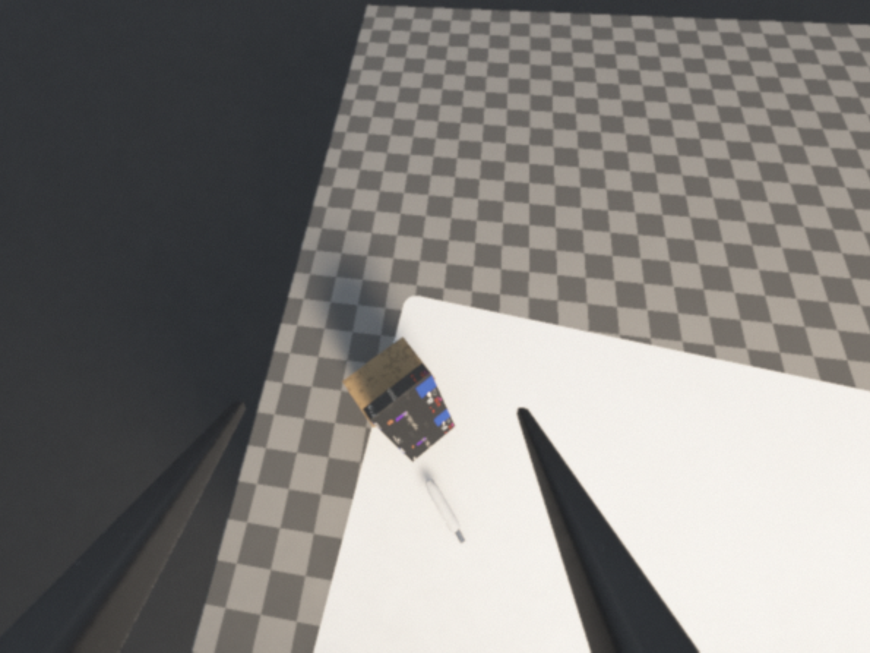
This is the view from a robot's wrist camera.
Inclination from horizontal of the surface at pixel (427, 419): 68 degrees
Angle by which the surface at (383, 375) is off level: 0 degrees
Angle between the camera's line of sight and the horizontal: 73 degrees
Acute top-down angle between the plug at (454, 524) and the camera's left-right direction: 57 degrees
